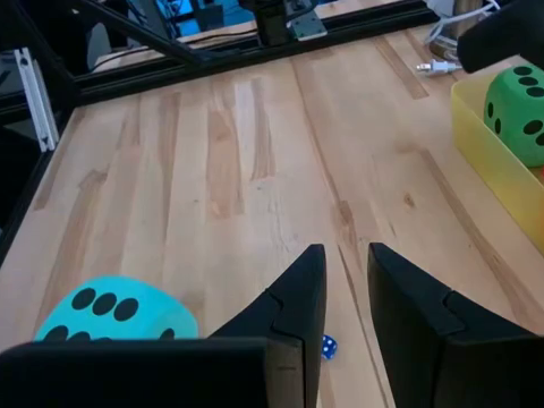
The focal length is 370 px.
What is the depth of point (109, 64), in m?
0.684
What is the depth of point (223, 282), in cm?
34.8
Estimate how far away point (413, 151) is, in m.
0.430
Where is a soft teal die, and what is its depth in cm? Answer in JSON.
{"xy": [115, 309], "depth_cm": 25.1}
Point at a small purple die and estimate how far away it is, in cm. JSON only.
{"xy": [332, 343], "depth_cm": 28.9}
